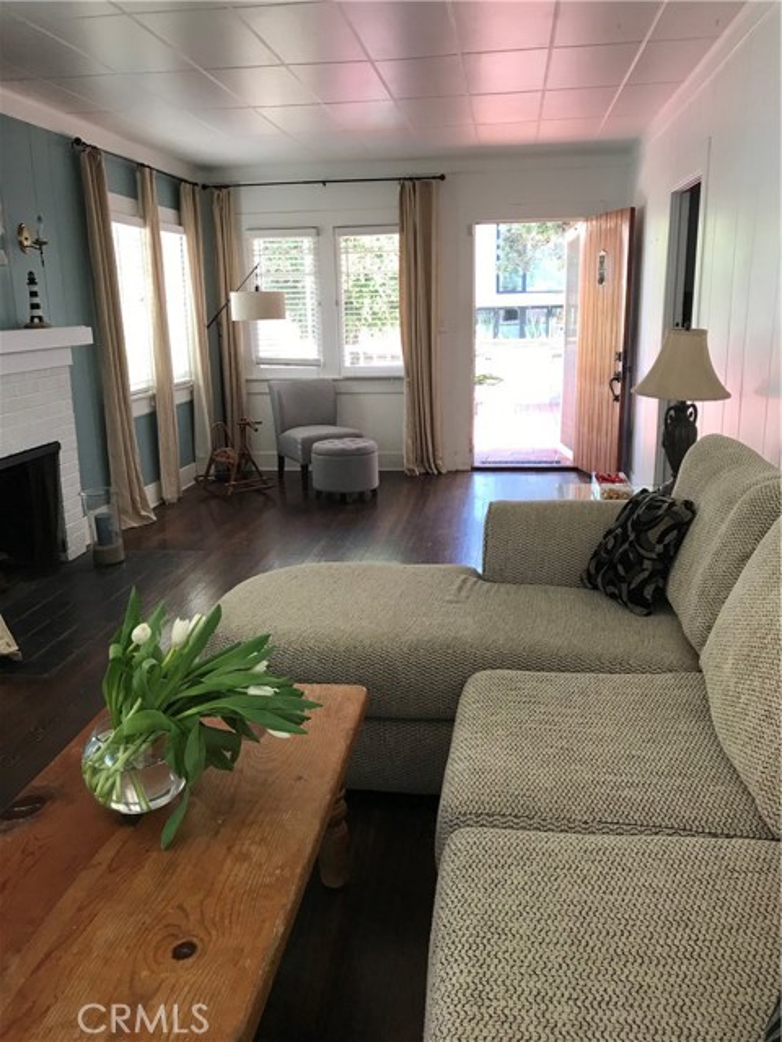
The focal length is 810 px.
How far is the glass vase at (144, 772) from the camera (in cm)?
144.8
